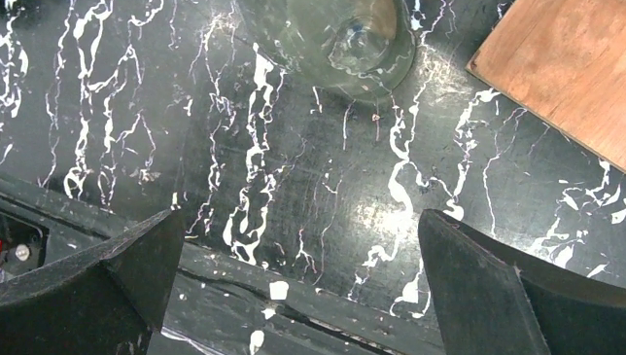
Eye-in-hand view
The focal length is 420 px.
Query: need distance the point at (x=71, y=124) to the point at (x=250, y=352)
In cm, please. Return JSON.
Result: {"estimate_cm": 31.0}
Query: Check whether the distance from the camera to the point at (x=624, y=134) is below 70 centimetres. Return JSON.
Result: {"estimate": true}
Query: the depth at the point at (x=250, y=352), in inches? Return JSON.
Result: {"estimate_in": 16.5}
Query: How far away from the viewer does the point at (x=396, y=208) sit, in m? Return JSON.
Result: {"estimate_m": 0.361}
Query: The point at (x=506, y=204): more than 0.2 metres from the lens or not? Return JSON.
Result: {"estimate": true}
